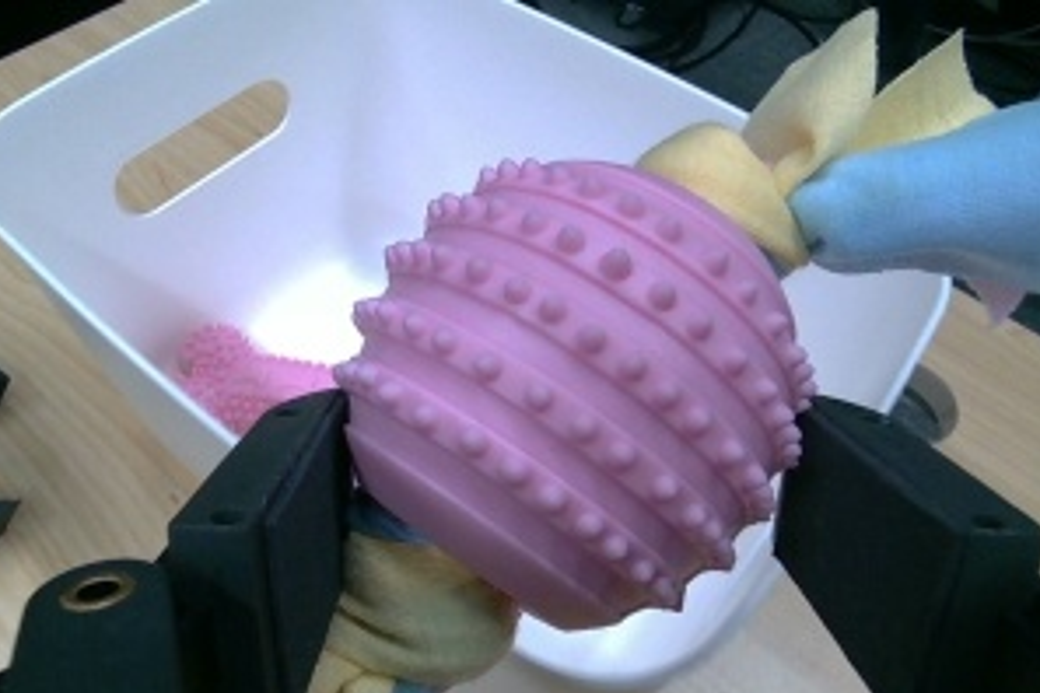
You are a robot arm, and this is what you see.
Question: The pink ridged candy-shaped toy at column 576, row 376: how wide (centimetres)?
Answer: 5.3

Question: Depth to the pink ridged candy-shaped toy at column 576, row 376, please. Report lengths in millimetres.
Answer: 77

